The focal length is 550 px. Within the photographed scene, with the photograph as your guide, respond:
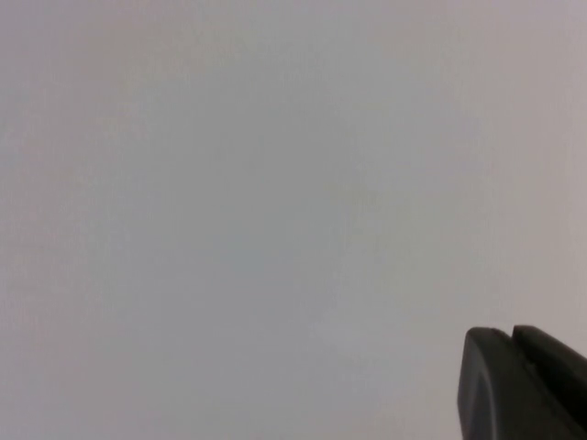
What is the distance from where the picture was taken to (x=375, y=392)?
42.1cm

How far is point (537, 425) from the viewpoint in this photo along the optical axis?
75 millimetres

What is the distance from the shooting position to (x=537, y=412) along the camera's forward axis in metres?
0.079

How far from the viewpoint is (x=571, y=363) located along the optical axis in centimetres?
9.3

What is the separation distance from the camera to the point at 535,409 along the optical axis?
79 millimetres

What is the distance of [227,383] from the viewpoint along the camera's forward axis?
0.422m
